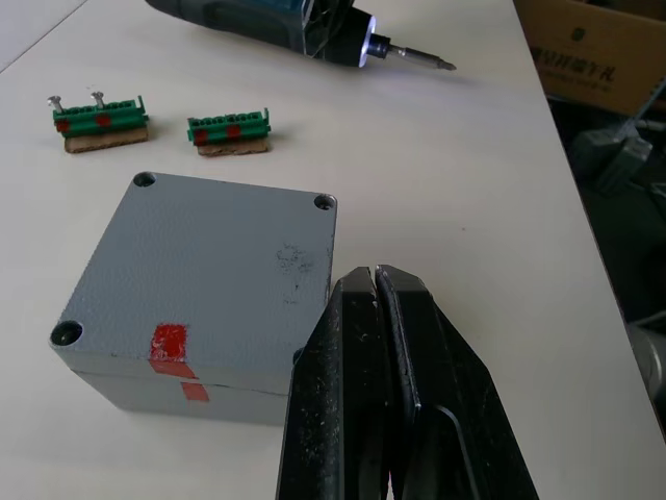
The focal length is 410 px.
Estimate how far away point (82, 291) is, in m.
0.12
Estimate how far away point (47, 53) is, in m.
0.29
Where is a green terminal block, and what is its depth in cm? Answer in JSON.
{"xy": [246, 125], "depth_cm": 24.7}
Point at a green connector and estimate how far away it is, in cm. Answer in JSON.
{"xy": [114, 117], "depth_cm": 23.6}
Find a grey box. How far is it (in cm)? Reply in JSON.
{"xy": [200, 294], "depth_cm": 12.5}
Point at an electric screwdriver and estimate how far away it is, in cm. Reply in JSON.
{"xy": [329, 30], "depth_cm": 29.1}
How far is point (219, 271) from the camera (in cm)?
13.0
